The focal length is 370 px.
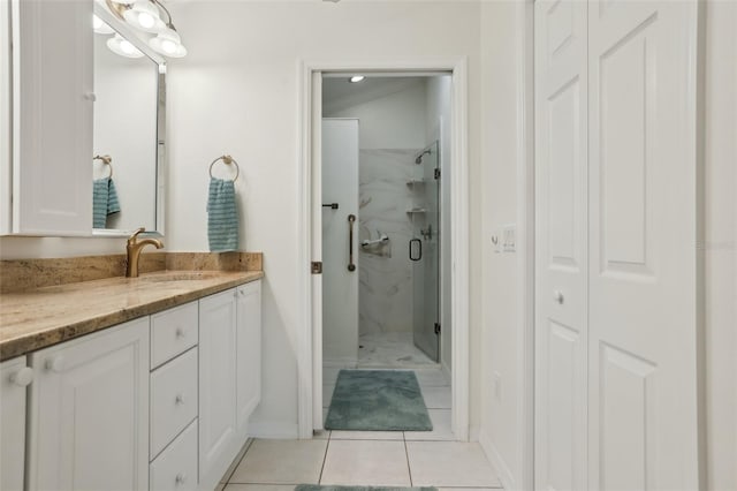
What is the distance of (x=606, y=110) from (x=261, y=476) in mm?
1977

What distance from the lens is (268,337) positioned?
82.2 inches

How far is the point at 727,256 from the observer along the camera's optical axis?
646mm

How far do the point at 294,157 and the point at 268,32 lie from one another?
0.74 meters

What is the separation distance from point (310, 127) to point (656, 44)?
1619 millimetres

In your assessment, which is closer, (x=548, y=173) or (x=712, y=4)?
(x=712, y=4)

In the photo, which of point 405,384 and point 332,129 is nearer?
point 405,384

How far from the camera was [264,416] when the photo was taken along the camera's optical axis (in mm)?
2080

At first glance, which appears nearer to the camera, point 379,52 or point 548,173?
point 548,173

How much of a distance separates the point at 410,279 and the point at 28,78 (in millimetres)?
3678

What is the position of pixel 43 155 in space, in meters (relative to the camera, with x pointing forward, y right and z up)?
(1.13, -1.01, 0.28)

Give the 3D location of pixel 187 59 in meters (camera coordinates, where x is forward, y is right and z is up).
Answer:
(2.12, -1.06, 1.08)

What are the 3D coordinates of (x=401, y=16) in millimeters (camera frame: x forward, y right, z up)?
(2078, 187, 1300)

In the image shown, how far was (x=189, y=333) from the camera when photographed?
1.29 m

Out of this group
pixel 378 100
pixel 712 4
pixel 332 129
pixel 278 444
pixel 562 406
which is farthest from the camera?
pixel 378 100

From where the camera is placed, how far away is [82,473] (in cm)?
79

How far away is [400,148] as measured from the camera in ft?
13.9

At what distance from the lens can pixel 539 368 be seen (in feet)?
4.59

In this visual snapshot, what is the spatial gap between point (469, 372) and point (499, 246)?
0.76 m

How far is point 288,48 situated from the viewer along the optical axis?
2.11 metres

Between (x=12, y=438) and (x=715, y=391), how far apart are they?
1.25 m

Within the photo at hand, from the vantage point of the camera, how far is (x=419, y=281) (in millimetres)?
4086

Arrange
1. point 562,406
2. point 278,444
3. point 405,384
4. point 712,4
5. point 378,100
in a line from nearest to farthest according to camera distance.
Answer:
point 712,4 → point 562,406 → point 278,444 → point 405,384 → point 378,100
